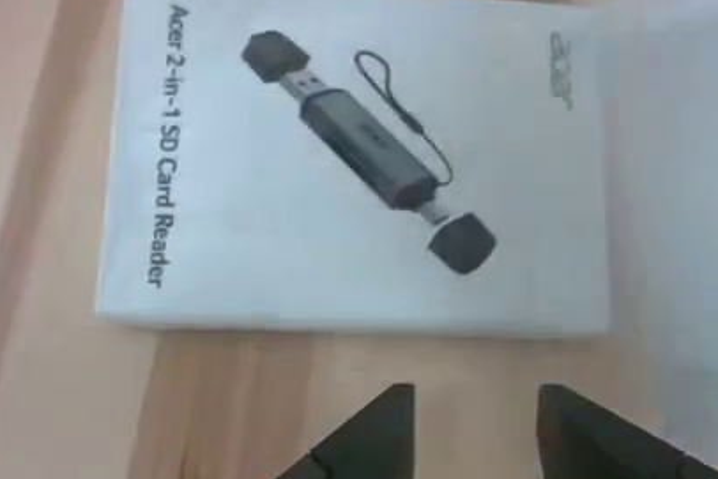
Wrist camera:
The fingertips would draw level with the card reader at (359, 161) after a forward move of 0.044 metres.
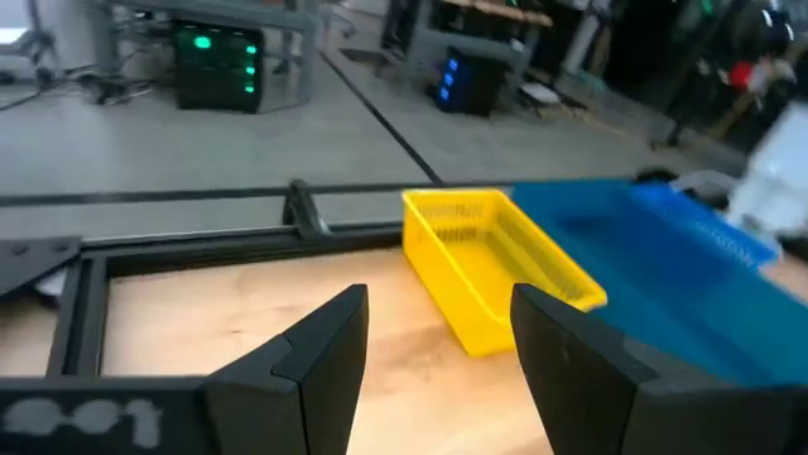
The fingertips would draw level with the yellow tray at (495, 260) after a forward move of 0.271 metres.
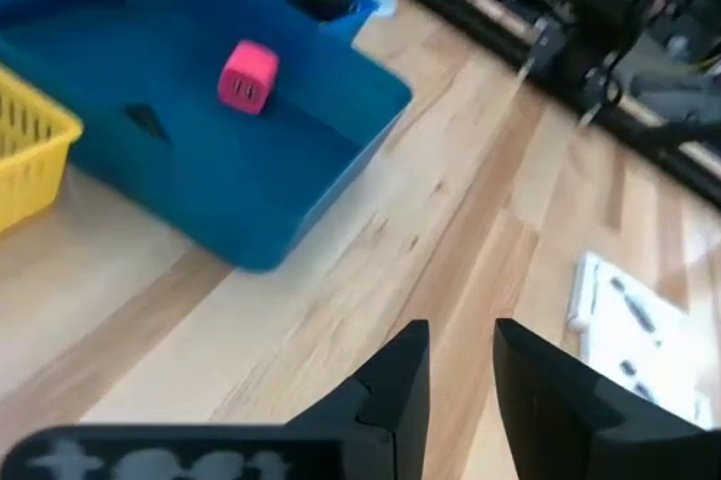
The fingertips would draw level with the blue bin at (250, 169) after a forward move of 0.228 metres.
